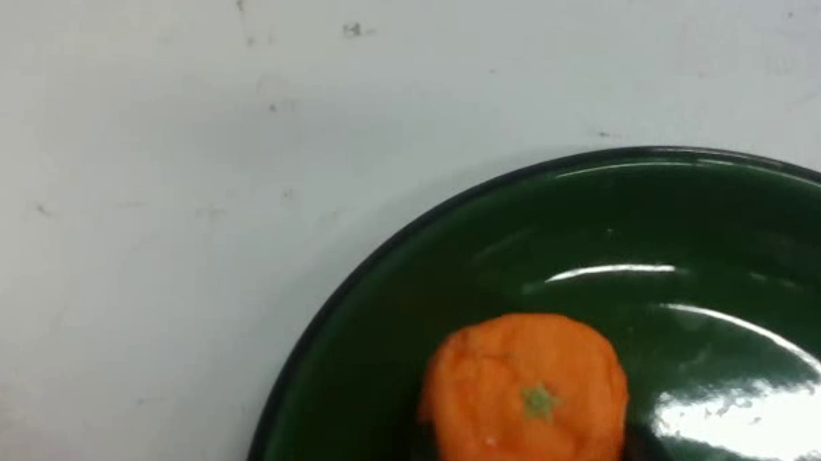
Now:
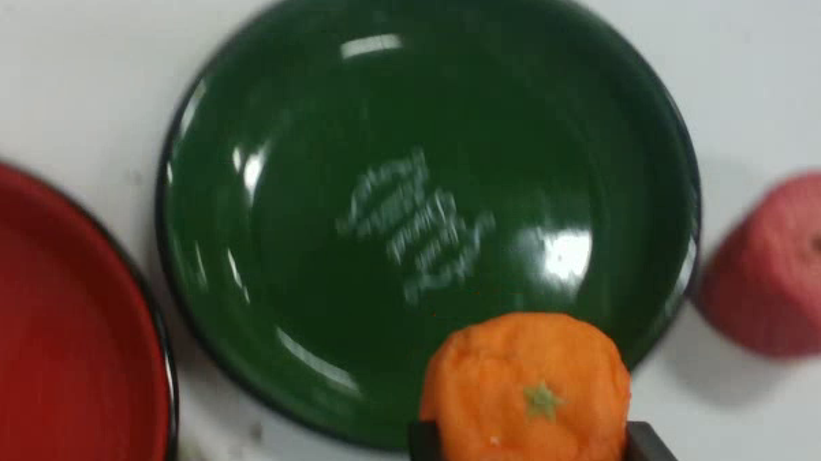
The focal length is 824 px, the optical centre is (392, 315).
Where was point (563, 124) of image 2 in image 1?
out of view
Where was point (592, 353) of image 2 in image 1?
moved
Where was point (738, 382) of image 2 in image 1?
out of view
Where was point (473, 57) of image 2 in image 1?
[745, 292]
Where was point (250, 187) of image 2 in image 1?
out of view
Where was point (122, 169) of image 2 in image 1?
[206, 456]
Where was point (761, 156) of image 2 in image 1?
out of view
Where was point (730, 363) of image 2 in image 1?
out of view
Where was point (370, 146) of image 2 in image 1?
hidden
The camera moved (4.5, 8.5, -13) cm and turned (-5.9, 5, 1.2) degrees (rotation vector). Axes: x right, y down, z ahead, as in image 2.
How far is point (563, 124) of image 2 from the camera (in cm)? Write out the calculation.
In image 1: out of view, so can't triangulate
Estimated depth ≈ 37.6 cm
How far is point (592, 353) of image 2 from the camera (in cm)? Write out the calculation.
In image 1: it moved, so can't triangulate
Estimated depth ≈ 17.8 cm
